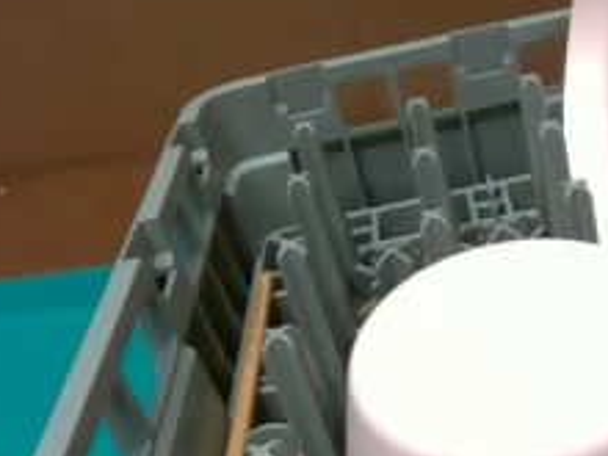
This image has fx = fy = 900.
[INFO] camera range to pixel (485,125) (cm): 46.0
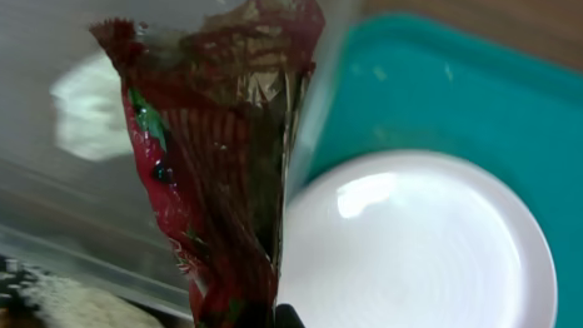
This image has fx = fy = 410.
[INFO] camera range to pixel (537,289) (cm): 26.1
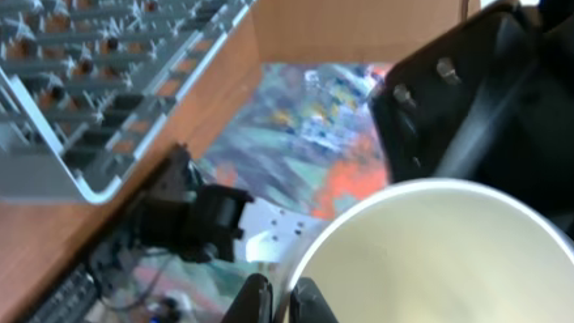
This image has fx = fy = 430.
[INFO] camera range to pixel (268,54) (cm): 93.4
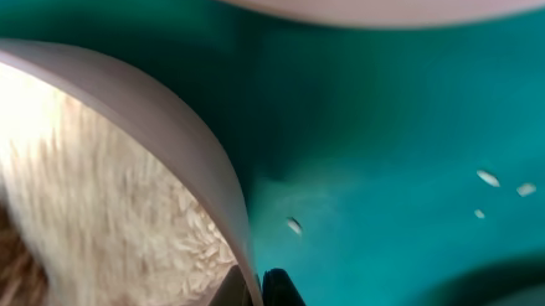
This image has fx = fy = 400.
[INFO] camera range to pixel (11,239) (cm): 11.8
